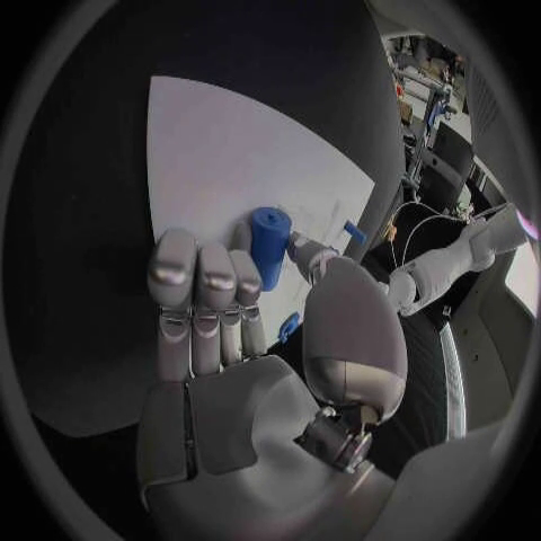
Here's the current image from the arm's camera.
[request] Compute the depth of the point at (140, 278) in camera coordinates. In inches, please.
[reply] 3.7 inches.
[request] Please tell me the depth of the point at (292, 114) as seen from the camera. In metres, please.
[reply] 0.096 metres.
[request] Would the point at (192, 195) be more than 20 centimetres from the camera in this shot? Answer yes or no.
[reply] No.
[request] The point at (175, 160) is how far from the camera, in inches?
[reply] 2.8 inches.
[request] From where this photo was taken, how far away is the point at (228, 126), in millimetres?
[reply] 77 millimetres.
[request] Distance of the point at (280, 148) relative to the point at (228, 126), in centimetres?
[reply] 4.6 centimetres.
